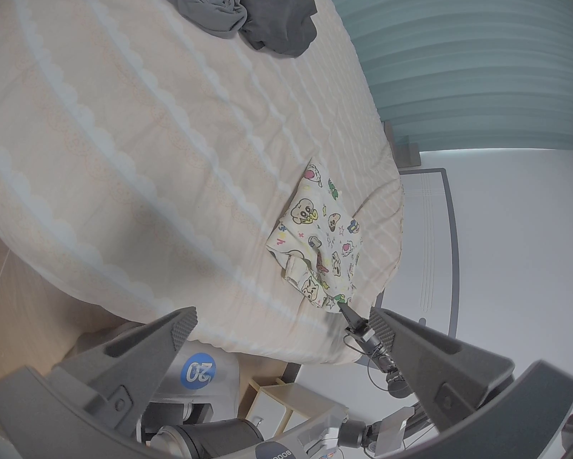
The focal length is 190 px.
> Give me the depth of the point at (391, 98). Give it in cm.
Estimated at 120.3cm.
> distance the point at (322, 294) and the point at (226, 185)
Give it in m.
Just about 0.298m.
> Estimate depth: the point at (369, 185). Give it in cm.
71.7cm or so.
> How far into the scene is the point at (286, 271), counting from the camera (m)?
Estimated at 0.296m.
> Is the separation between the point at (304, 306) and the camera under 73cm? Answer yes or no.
Yes.
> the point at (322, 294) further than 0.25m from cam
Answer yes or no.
Yes.
